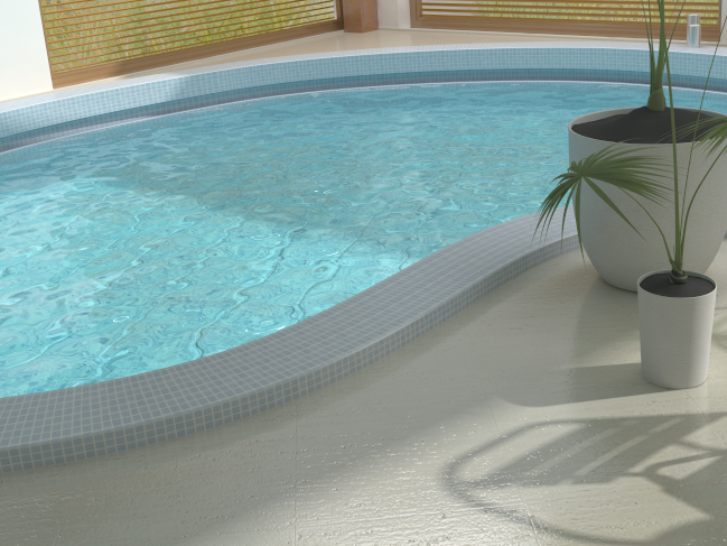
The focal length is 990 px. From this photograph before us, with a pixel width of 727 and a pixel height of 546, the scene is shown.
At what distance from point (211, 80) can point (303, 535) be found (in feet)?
24.0

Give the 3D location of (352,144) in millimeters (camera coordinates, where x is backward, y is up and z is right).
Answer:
(-7700, 1004, -87)

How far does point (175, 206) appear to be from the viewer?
21.1 ft

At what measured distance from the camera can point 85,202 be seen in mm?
6680

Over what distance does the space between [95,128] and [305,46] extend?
3.08m

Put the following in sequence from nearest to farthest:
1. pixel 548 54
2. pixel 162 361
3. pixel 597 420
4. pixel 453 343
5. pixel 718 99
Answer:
pixel 597 420, pixel 453 343, pixel 162 361, pixel 718 99, pixel 548 54

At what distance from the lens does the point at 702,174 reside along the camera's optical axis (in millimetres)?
3626

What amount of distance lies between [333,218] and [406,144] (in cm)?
180

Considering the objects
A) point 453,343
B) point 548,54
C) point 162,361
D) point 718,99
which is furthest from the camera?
point 548,54

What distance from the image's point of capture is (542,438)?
2986 millimetres

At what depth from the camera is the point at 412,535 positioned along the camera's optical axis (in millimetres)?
2600

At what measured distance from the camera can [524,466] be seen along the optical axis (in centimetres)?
285

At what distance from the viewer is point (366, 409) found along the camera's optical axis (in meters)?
3.23

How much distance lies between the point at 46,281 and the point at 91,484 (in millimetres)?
2582

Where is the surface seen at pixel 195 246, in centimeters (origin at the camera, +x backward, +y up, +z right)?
(-568, 15, -95)

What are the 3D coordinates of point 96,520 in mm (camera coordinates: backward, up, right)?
(-2771, -674, -727)

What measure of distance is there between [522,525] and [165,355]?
7.11ft

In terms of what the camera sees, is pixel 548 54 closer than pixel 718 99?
No

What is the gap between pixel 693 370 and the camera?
125 inches

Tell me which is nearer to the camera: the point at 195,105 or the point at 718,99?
the point at 718,99

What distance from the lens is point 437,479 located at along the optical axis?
2830 mm

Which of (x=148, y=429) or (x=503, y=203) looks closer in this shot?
(x=148, y=429)

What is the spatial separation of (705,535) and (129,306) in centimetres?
315
